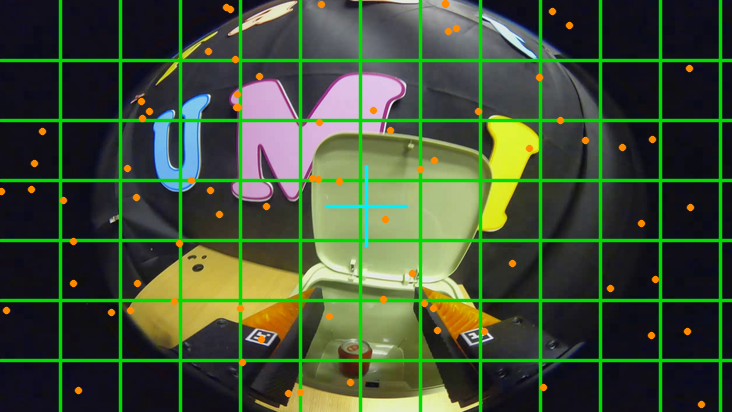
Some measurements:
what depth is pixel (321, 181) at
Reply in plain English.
7.3 in.
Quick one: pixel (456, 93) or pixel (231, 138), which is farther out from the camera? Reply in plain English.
Pixel (231, 138) lies farther out.
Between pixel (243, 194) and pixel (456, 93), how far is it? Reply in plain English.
~19.2 in
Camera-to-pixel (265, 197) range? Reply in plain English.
I'd estimate 14.3 in.
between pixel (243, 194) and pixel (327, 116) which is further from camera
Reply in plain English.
It's pixel (243, 194).
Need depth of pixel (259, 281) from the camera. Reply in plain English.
19.3 in.
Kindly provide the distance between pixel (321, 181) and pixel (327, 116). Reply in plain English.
Straight line: 6.8 in.
